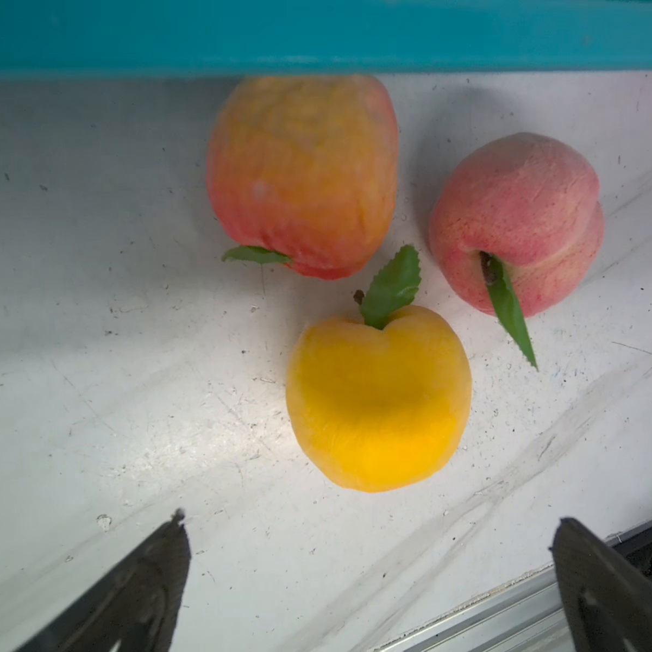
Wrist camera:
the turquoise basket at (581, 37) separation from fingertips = 12.0 cm.
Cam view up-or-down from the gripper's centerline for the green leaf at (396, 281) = Up.
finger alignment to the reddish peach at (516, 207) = Right 5.8 cm; up 6.4 cm.
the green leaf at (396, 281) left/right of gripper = Right.
